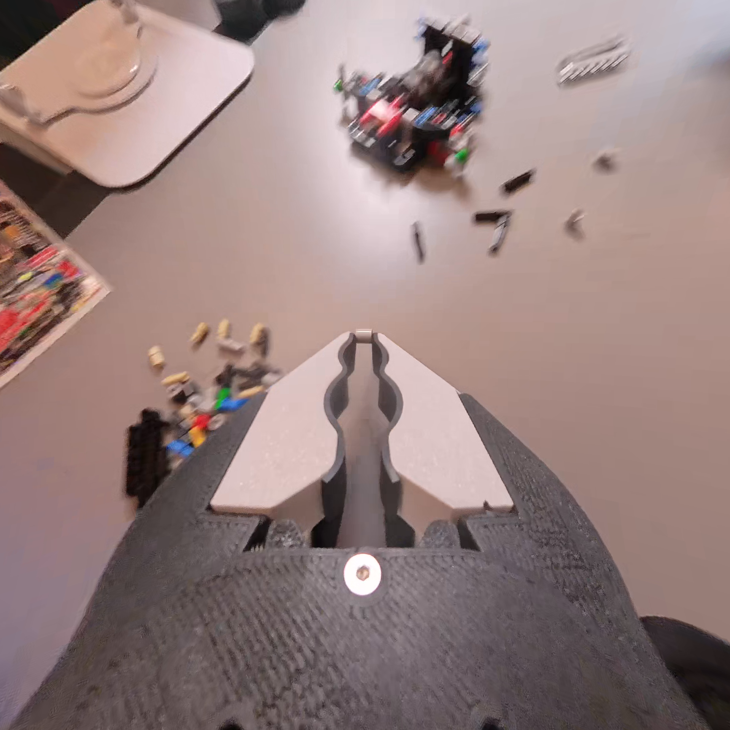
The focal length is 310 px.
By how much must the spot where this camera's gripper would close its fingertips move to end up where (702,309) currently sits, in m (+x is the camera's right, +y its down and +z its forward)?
(0.190, -0.017, 0.020)

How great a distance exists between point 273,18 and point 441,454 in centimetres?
40.9

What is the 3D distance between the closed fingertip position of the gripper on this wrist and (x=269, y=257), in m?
0.104

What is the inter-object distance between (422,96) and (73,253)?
0.271 m

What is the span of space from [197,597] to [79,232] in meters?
0.295

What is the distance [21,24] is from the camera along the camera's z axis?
115.7 centimetres

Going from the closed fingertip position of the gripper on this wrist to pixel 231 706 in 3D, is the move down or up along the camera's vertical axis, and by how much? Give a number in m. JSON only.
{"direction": "down", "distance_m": 0.057}

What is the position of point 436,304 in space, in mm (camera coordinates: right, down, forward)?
(44, -37, 188)

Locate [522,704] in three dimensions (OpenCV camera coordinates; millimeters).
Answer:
(20, 42, 38)

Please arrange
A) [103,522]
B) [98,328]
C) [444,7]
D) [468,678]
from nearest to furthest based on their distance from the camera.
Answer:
[468,678], [103,522], [98,328], [444,7]

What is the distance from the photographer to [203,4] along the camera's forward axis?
29.7 cm

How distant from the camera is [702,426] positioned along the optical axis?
0.156 metres

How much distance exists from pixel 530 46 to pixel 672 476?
1.042 ft

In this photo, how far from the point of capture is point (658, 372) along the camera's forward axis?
0.165m

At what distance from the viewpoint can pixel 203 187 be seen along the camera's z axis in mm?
232

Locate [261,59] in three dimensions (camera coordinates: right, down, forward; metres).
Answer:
(-0.090, -0.266, 0.266)

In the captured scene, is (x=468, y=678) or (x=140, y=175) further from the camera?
(x=140, y=175)

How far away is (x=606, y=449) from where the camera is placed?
15.7cm

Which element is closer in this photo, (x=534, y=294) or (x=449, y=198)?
(x=534, y=294)

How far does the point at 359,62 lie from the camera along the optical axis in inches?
9.98

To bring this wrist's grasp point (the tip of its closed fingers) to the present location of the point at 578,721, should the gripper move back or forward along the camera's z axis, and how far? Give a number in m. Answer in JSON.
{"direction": "back", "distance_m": 0.116}

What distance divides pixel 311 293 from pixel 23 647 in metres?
0.236

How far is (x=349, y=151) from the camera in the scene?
229 mm

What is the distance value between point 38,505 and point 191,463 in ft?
0.602

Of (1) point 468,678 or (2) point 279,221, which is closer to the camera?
(1) point 468,678

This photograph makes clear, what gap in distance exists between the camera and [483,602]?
0.154 feet

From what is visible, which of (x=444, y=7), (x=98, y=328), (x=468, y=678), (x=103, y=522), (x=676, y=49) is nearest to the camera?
(x=468, y=678)
